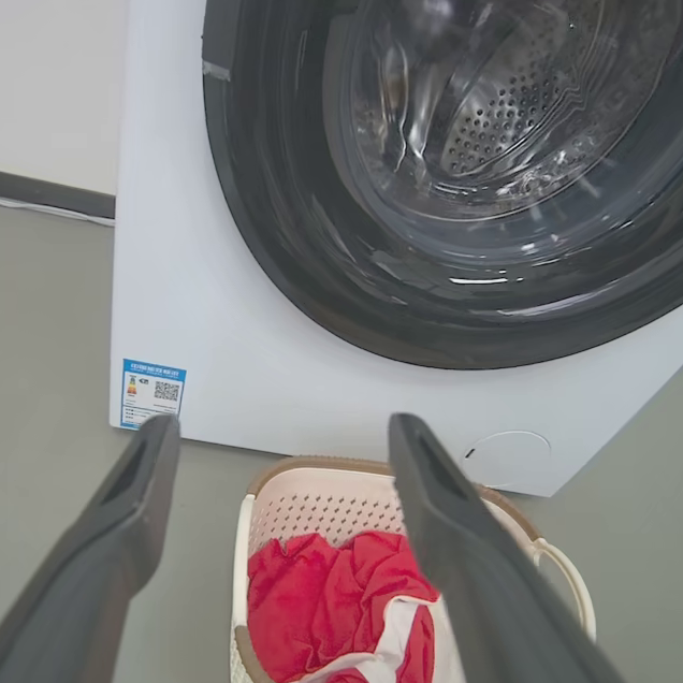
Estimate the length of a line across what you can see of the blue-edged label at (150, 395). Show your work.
Physical size ~ 6.7 cm
Edges: (121, 393), (182, 398)
Size in pixels = sqrt((182 - 121)**2 + (398 - 393)**2) = 61 px
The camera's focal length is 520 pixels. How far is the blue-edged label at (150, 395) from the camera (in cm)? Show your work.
Distance = focal length * physical size / size in pixels = 520 * 6.7 / 61 = 57.1 cm
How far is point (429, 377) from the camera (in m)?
0.551
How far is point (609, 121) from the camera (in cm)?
42.4
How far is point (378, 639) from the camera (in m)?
0.438
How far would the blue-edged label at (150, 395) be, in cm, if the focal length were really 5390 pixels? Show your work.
Distance = focal length * physical size / size in pixels = 5390 * 6.7 / 61 = 592.0 cm
